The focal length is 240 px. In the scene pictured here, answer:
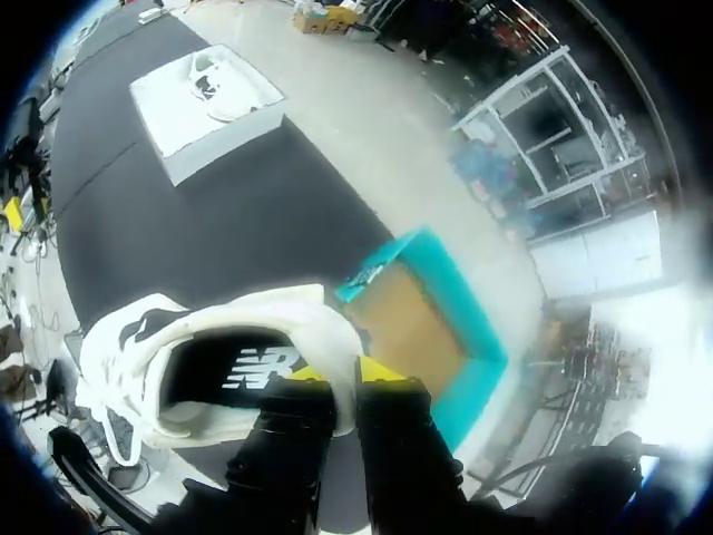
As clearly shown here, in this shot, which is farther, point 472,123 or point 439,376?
point 472,123

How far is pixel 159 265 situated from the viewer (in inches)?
13.61

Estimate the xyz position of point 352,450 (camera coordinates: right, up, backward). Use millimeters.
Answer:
(7, -407, -416)

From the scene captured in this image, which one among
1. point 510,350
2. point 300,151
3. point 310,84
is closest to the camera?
point 300,151

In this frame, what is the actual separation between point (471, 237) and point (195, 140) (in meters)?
2.013

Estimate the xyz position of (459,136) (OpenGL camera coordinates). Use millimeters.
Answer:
(1237, 1498, -2126)

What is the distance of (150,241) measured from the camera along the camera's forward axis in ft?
1.126

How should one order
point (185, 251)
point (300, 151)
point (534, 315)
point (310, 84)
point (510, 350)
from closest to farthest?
point (185, 251)
point (300, 151)
point (310, 84)
point (510, 350)
point (534, 315)

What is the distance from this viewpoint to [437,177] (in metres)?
1.796

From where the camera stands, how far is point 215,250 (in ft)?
1.303

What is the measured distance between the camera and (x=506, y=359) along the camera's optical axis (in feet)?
1.435

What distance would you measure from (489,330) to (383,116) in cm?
195.9

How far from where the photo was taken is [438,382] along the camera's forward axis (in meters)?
0.524

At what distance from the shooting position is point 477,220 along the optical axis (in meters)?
1.908

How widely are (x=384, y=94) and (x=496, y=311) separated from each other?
2313 mm

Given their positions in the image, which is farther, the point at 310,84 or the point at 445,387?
the point at 310,84

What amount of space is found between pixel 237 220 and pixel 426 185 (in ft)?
5.398

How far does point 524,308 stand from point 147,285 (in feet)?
9.447

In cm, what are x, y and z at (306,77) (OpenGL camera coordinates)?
(-37.1, 168.0, -152.2)

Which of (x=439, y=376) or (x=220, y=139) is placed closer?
(x=220, y=139)

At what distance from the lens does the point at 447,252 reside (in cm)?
40.0

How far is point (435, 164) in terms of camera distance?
1.826 meters

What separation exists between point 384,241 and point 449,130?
7.667 feet
